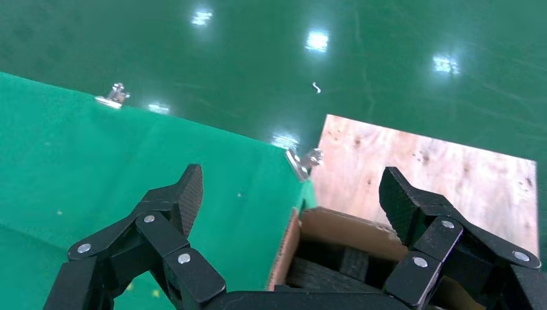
Comparing the surface at <18, 84> and the surface at <59, 233>, the more distant object is the surface at <18, 84>.
The depth of the surface at <256, 192> is 55.8 cm.
Of the surface at <248, 179> and the surface at <103, 51>, the shallower in depth is the surface at <248, 179>.
